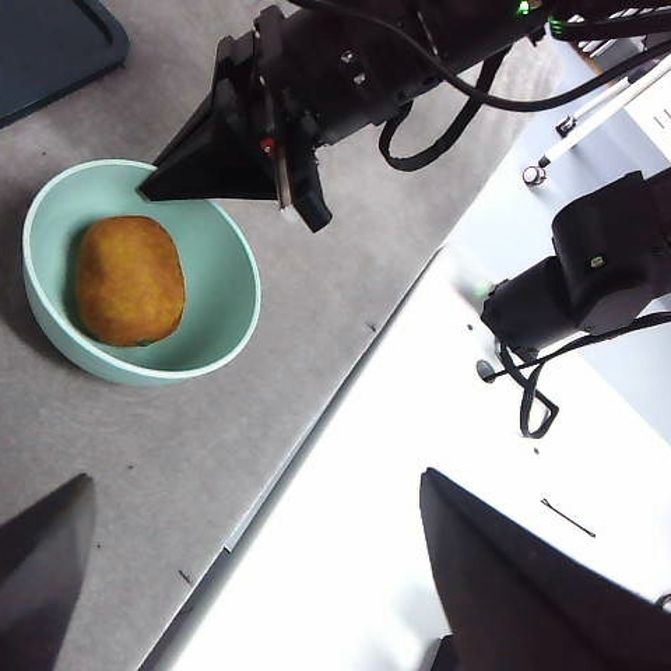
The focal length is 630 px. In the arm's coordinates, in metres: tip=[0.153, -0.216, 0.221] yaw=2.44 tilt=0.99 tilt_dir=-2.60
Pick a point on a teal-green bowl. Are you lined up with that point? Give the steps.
Teal-green bowl: pixel (95, 189)
Going straight down, the gripper lands at: (57, 623)
Gap right in the image ≈ -0.025 m (measured parallel to the ground, though from here the point appears right of the landing spot)
Gap up in the image ≈ 0.195 m
Image right, in the arm's axes = (cos(yaw), sin(yaw)) = (cos(2.44), sin(2.44)) = (-0.764, 0.645)
Image up, in the arm's axes = (-sin(yaw), cos(yaw)) = (-0.645, -0.764)
Move = gap right · image right + gap up · image up = -0.025 · (-0.764, 0.645) + 0.195 · (-0.645, -0.764) = (-0.107, -0.165) m
Goal = tip + move = (0.153, -0.216) + (-0.107, -0.165) = (0.046, -0.381) m
Distance to move = √((-0.107)² + (-0.165)²) = 0.197 m
Lined up (within 0.02 m)? 0.197 ≥ 0.02, so no
